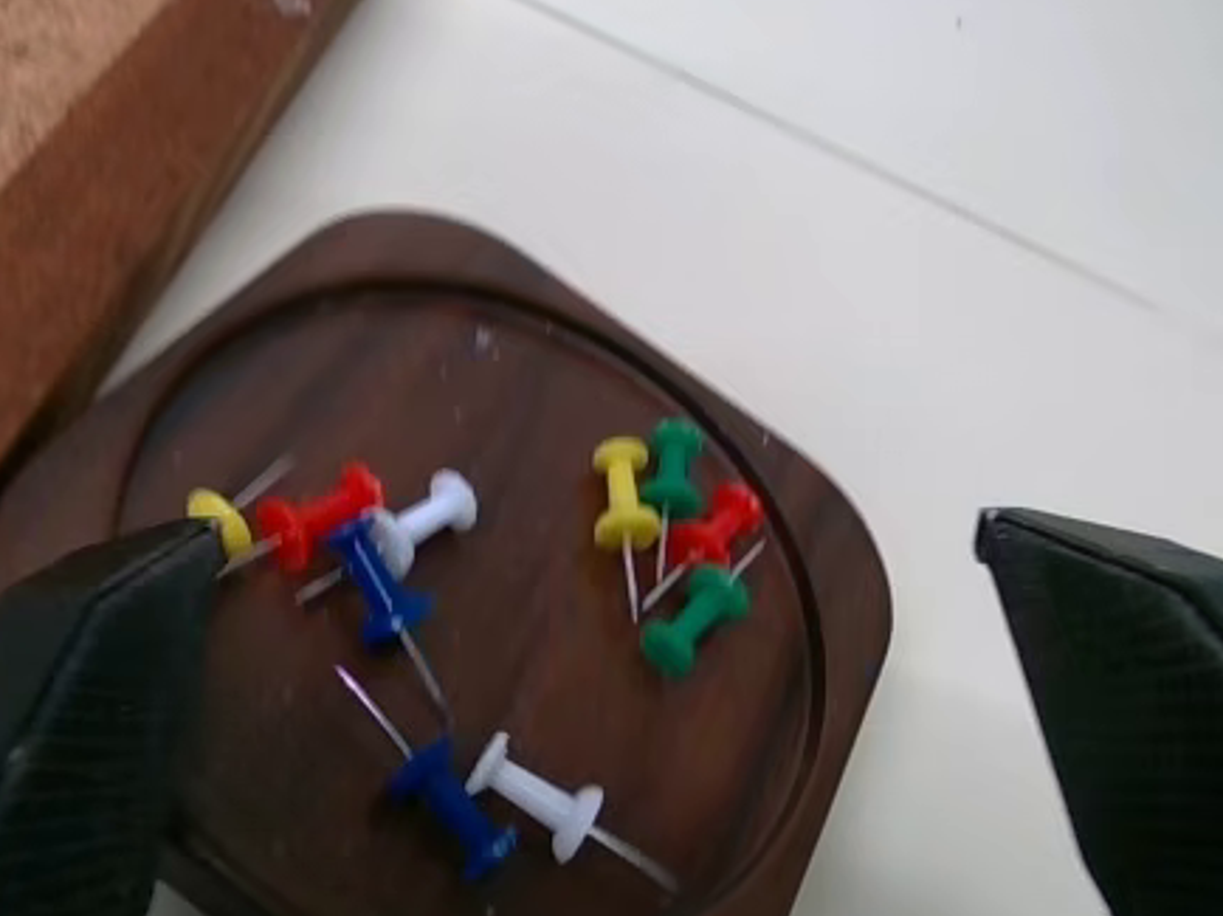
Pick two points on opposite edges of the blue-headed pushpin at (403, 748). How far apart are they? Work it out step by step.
Actual size ≈ 2.5 cm
Edge pixels: (343, 668), (492, 866)
Apparent size = √((492 - 343)² + (866 - 668)²) = 248 px
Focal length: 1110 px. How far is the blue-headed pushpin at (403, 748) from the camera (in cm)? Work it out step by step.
Distance = focal length · actual size / apparent size = 1110 · 2.5 / 248 = 11.2 cm
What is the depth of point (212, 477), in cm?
12.2
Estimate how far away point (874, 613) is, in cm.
14.1
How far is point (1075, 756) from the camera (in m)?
0.087
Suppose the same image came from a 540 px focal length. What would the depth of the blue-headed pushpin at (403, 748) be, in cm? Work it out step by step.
Distance = focal length · actual size / apparent size = 540 · 2.5 / 248 = 5.4 cm
